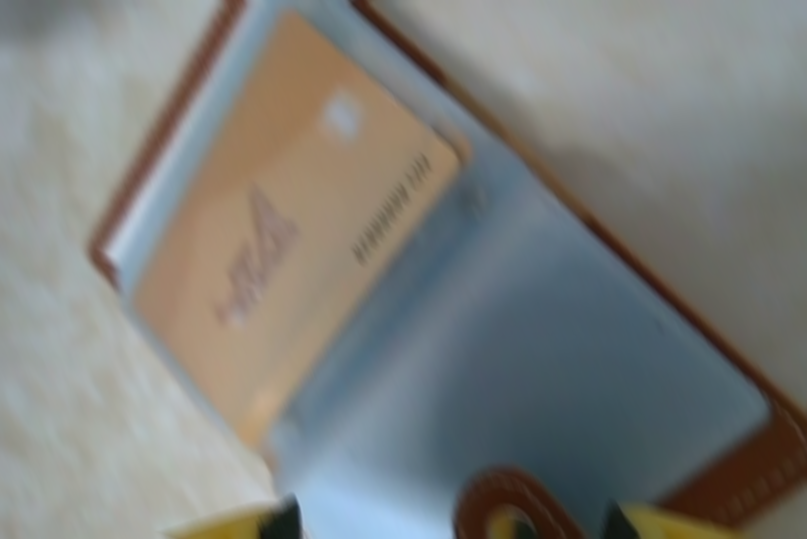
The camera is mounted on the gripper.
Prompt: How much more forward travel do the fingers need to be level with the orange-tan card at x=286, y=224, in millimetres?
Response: 49

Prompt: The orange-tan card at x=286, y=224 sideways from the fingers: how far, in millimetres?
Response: 35 left

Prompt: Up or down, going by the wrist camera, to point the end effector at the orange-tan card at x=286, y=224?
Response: up

